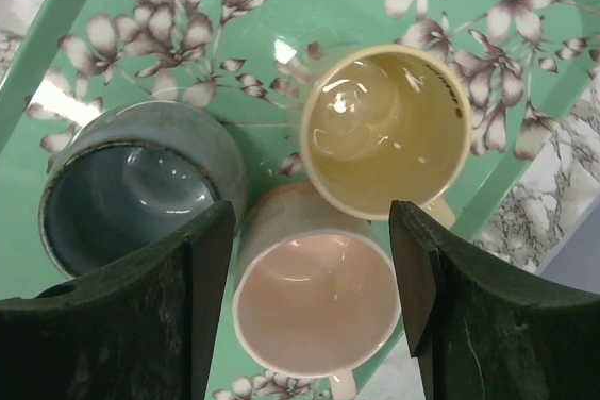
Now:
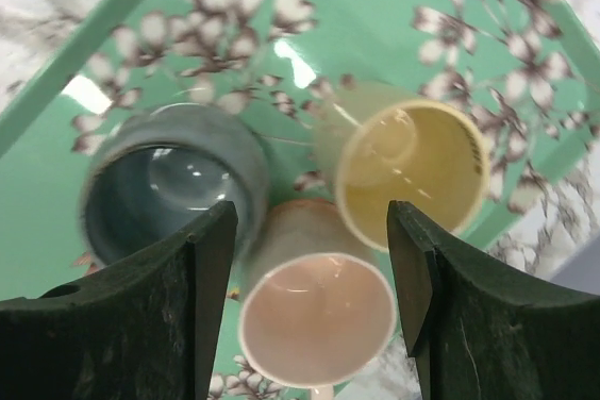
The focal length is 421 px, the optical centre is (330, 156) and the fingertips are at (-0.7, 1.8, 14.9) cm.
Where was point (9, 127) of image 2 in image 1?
out of view
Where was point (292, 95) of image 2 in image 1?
[258, 76]
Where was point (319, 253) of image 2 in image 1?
[312, 234]
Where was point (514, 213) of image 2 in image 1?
[522, 160]
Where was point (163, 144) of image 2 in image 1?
[114, 143]
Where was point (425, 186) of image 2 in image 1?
[416, 149]
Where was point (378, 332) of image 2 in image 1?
[386, 309]
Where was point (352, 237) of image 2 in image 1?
[342, 214]
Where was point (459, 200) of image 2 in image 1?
[449, 154]
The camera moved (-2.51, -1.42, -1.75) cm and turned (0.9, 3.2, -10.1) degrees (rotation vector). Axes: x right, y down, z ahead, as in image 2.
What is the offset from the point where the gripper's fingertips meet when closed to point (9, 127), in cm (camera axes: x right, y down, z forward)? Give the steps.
In image 1: out of view, so can't triangulate
Estimated depth: about 24.6 cm
Right of the camera: about -19.1 cm
Down from the camera: about -1.7 cm
From the fingertips = (right, down, depth) - fingertips = (-19.1, -1.7, 24.6) - (-0.7, 1.8, 14.9) = (-18.4, -3.5, 9.7) cm
Between the fingers? no
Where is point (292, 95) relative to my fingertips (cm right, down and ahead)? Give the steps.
In image 1: (258, 76)
Lens distortion: small
With the camera's turn undone = (258, 76) rotated by (-0.9, -3.2, 10.1) degrees = (249, 68)
Parallax in x = 249 - 292 = -43 px
Pixels from centre = 249 - 330 = -81 px
Depth = (focal length * move right - pixels from centre * move ahead) / parallax = (421 * (-2.51) - (-81) * (-1.75)) / (-43) = (-1056.71 - 141.75) / (-43) = -1198.46 / (-43) = 27.9 cm
Right of the camera = (x - centre x) * depth / focal length = (292 - 330) * 27.9 / 421 = -2.5 cm
Down from the camera = (y - centre y) * depth / focal length = (95 - 156) * 27.9 / 421 = -4.0 cm
From the fingertips = (right, down, depth) - fingertips = (-2.5, -4.0, 27.9) - (-0.7, 1.8, 14.9) = (-1.8, -5.8, 13.0) cm
Between the fingers? no
